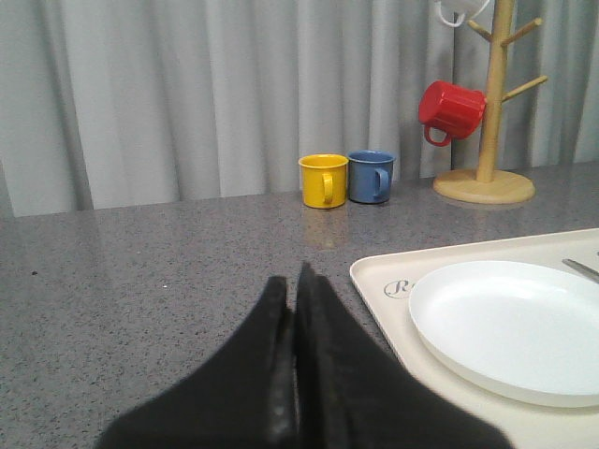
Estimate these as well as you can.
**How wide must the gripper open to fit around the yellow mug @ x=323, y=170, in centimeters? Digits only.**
6.5

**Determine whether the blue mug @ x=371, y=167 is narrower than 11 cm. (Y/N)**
Y

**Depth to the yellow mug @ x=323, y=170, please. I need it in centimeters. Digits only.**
66.4

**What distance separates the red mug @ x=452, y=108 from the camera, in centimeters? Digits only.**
65.8

